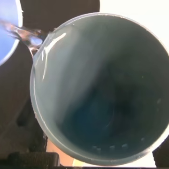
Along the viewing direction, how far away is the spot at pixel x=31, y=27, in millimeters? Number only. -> 253
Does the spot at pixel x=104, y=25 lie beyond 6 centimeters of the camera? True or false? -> true
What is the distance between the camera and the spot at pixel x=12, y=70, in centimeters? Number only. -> 24.2
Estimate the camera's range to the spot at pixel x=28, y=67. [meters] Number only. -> 0.272
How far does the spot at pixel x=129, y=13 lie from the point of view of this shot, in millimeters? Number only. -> 441
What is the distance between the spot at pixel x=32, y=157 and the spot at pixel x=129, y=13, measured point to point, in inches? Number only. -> 18.5
